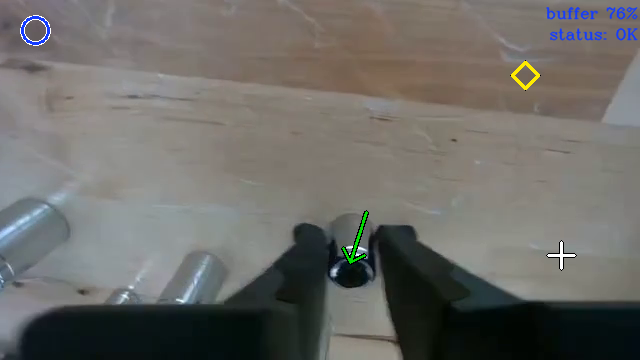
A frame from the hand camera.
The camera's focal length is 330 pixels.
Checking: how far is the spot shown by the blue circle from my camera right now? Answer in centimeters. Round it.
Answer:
8 cm.
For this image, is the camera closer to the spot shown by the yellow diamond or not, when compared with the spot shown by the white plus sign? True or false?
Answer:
True.
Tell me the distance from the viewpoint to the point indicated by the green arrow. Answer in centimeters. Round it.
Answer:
9 cm.
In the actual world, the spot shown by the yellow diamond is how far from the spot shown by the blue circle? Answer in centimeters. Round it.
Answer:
13 cm.
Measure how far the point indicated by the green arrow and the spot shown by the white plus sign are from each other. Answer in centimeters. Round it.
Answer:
7 cm.
